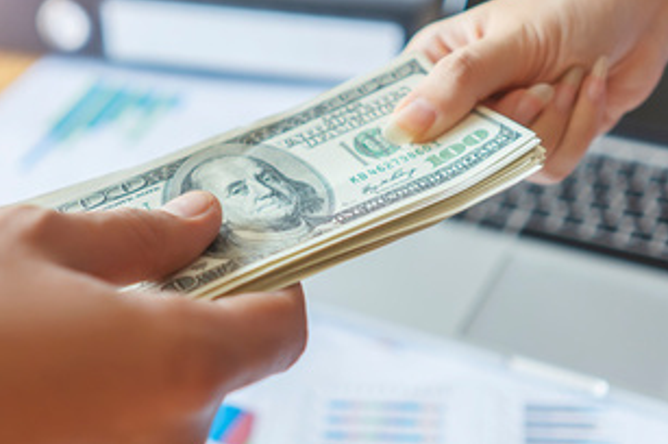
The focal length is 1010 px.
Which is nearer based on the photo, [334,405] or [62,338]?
[62,338]

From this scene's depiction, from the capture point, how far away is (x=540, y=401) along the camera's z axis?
1.93 ft

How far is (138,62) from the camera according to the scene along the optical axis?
925 millimetres

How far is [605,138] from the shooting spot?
0.76m

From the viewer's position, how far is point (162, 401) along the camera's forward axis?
336mm

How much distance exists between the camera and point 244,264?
17.0 inches

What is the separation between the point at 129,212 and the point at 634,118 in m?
0.47

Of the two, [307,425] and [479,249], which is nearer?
[307,425]

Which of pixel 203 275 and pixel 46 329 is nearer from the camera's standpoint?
pixel 46 329

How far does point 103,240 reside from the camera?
0.38 metres

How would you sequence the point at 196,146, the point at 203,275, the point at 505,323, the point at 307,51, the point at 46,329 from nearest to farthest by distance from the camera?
the point at 46,329 < the point at 203,275 < the point at 196,146 < the point at 505,323 < the point at 307,51

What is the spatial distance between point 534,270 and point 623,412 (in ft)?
0.39

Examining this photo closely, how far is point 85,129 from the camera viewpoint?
0.84 m

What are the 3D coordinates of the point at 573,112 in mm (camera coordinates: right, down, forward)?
(132, -60, 564)

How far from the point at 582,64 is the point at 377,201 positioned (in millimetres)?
166

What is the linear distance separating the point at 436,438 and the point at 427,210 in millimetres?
154

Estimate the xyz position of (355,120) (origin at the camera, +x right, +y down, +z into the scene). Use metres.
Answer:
(0.01, -0.05, 0.54)

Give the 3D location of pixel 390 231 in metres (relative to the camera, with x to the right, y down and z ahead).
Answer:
(0.03, 0.00, 0.47)

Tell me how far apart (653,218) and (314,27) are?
1.05ft

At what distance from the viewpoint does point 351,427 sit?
1.88 feet

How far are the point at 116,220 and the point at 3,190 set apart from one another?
0.41m

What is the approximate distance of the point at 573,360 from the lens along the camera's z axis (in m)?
0.60

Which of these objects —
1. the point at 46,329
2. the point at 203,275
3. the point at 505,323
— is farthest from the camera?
the point at 505,323
